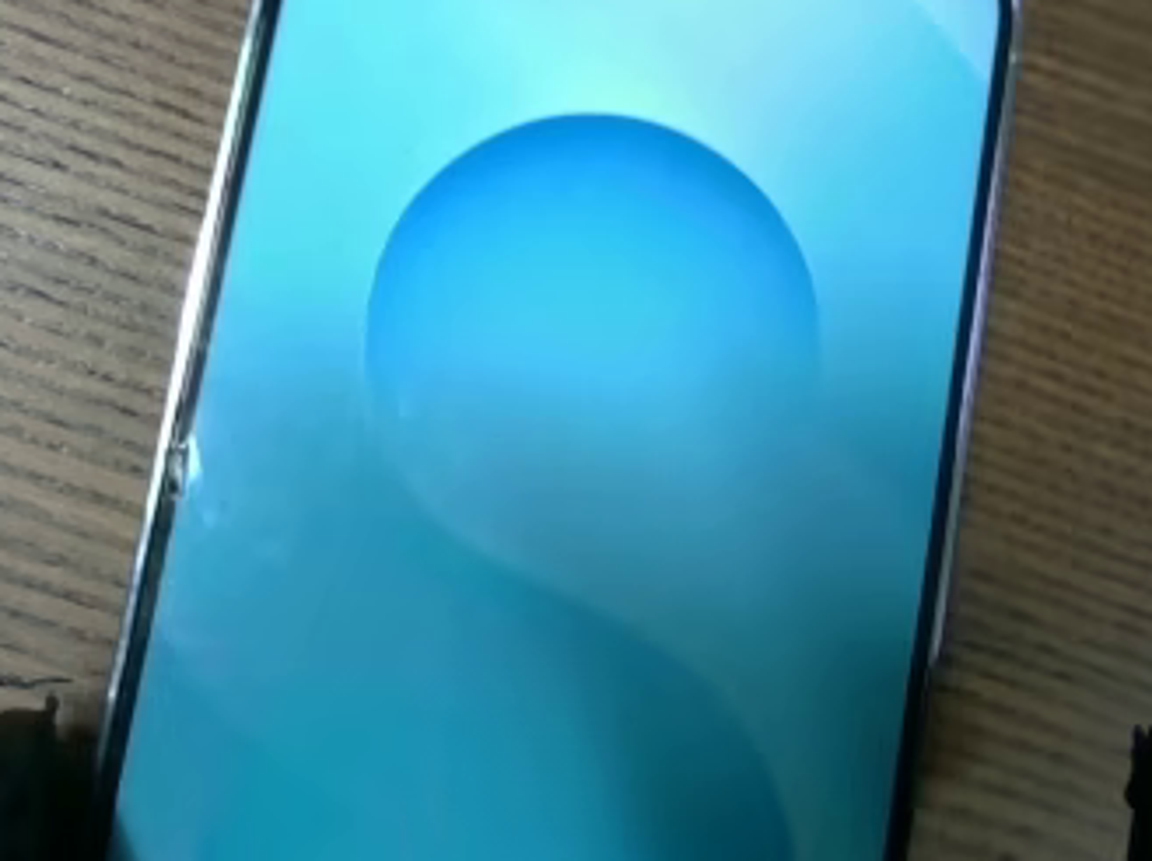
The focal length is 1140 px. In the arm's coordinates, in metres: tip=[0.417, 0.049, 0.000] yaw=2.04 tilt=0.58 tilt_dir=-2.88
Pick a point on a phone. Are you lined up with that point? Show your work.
Phone: pixel (526, 652)
Where the gripper would land: (603, 761)
Error right in the image ≈ -0.006 m
Error up in the image ≈ 0.010 m
Image right, in the arm's axes = (cos(yaw), sin(yaw)) = (cos(2.04), sin(2.04)) = (-0.452, 0.892)
Image up, in the arm's axes = (-sin(yaw), cos(yaw)) = (-0.892, -0.452)
Move = error right × image right + error up × image up = -0.006 × (-0.452, 0.892) + 0.010 × (-0.892, -0.452) = (-0.006, -0.010) m
Target = tip + move = (0.417, 0.049) + (-0.006, -0.010) = (0.411, 0.039) m
Distance to move = √((-0.006)² + (-0.010)²) = 0.012 m
Lined up (within 0.02 m)? 0.012 < 0.02, so yes
